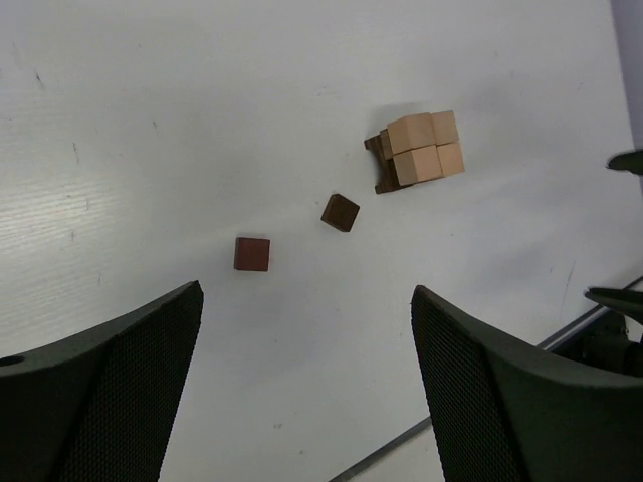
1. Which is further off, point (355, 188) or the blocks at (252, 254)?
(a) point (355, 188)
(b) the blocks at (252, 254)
(a) point (355, 188)
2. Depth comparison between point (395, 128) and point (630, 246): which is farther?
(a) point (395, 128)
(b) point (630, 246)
(b) point (630, 246)
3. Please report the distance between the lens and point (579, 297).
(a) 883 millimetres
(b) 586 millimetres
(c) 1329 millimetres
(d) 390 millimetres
(b) 586 millimetres
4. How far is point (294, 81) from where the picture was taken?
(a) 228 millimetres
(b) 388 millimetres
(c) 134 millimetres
(b) 388 millimetres
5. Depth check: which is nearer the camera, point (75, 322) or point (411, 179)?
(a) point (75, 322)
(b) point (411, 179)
(a) point (75, 322)
